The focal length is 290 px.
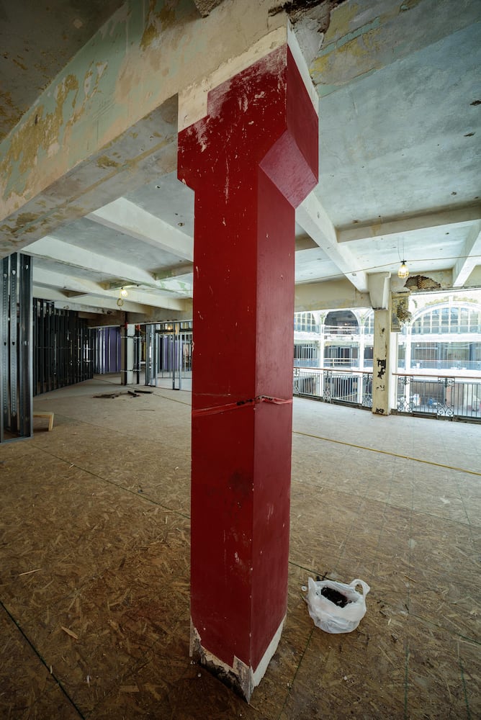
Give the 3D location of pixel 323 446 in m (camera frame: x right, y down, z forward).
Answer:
(1.39, 1.44, 4.80)

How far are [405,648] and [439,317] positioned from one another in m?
20.8

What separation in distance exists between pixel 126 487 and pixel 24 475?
52.9 inches

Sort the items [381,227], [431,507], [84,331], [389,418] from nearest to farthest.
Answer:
[431,507] → [381,227] → [389,418] → [84,331]

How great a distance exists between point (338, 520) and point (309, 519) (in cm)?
27

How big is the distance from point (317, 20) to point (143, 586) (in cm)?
306

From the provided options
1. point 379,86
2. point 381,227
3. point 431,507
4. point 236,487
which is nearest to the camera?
point 236,487

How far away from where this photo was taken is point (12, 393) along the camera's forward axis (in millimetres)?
4934

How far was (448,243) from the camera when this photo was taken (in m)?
5.23

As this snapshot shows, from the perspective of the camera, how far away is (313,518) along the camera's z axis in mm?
2646

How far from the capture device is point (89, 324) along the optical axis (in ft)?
48.9

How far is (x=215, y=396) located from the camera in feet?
4.09

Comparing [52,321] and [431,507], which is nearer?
[431,507]

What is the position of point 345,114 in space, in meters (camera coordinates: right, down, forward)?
(0.88, -2.07, 2.42)

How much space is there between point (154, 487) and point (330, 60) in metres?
3.64

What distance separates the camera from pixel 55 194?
236 cm

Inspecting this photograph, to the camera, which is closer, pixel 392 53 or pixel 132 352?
pixel 392 53

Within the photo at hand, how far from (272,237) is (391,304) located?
7.53 metres

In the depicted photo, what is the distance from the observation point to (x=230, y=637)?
1254 mm

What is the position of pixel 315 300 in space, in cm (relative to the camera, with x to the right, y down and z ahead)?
(227, -181, 873)

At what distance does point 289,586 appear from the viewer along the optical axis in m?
1.87

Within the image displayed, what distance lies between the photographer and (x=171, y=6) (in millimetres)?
1489

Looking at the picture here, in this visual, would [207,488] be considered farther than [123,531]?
No
